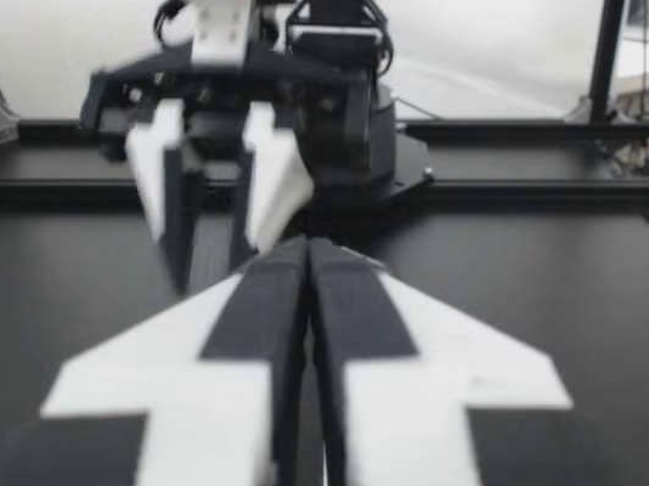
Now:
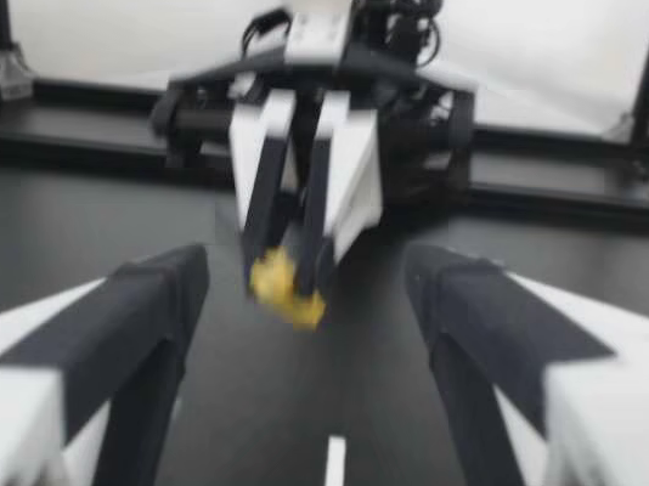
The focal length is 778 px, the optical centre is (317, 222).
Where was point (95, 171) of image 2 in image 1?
[84, 209]
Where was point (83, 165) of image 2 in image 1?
[72, 204]
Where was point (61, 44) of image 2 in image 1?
[40, 85]
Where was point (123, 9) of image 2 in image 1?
[95, 45]
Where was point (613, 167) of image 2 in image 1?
[575, 148]
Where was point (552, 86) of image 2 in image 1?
[512, 75]
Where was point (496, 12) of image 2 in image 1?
[451, 10]
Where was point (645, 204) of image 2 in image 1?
[603, 183]
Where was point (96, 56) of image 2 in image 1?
[75, 92]
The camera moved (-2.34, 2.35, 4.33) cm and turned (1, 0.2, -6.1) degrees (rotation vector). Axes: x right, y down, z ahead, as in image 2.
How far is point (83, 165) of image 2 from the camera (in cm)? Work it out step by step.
In image 1: (72, 204)
Lens distortion: small
With the camera's turn undone = (72, 204) rotated by (-1, -0.2, 6.1) degrees = (72, 191)
Shift in y = 191 - 165 = 26 px
Pixels from centre = 191 - 222 = -31 px
Depth = (focal length * move down - pixels from centre * move ahead) / shift = (778 * 2.35 - (-31) * 4.33) / 26 = (1828.3 - (-134.23)) / 26 = 1962.53 / 26 = 75.5 cm
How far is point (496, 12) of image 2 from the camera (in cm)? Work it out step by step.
In image 1: (451, 10)
Lens distortion: small
With the camera's turn undone = (451, 10) rotated by (-1, -0.2, 6.1) degrees = (469, 40)
Shift in y = 40 - 12 = 28 px
Pixels from centre = 40 - 222 = -182 px
Depth = (focal length * move down - pixels from centre * move ahead) / shift = (778 * 2.35 - (-182) * 4.33) / 28 = (1828.3 - (-788.06)) / 28 = 2616.36 / 28 = 93.4 cm
